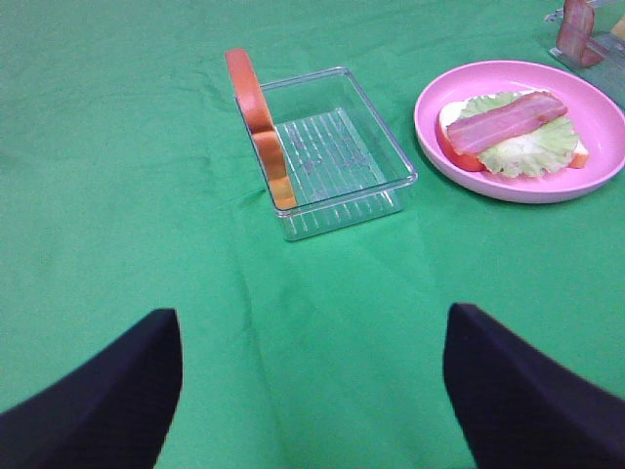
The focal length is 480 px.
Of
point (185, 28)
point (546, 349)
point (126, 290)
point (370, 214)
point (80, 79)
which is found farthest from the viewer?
point (185, 28)

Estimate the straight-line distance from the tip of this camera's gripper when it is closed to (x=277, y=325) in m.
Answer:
0.279

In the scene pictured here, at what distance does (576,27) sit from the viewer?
572 mm

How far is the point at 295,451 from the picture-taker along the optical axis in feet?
1.085

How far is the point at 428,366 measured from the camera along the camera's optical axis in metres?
0.365

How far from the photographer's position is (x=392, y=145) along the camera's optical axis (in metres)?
0.458

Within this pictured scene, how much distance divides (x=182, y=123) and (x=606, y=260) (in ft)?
1.501

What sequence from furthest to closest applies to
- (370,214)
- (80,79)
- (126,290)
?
1. (80,79)
2. (370,214)
3. (126,290)

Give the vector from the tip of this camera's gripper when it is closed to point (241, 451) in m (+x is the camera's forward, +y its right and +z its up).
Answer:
(0.211, -0.047, -0.131)

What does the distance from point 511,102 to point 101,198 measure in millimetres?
438

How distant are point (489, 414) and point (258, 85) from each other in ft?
1.109

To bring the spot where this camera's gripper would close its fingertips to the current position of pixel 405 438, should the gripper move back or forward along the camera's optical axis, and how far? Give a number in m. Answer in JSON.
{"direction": "forward", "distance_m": 0.212}

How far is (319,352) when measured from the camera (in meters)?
0.376

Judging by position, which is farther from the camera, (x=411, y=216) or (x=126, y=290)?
(x=411, y=216)

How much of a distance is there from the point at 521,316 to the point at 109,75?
0.568 metres

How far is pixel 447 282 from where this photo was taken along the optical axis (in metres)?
0.411

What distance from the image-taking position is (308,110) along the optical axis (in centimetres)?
56.8

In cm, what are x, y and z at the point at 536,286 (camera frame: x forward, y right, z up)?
(40.5, 18.9, -6.2)

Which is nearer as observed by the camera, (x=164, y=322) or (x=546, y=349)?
(x=164, y=322)

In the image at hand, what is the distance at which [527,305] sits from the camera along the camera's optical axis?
0.394 m

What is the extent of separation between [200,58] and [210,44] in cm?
3.7

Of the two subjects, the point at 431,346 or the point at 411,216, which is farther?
the point at 411,216

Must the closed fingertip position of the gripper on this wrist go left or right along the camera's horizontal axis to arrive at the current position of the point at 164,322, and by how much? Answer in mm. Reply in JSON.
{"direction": "left", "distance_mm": 32}

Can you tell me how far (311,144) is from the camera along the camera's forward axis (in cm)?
53.5

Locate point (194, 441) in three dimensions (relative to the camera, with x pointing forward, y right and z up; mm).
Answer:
(338, -81, -159)

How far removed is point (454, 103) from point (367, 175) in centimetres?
13.5

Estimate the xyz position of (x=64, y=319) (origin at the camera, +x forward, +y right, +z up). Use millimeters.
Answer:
(406, -205, -89)
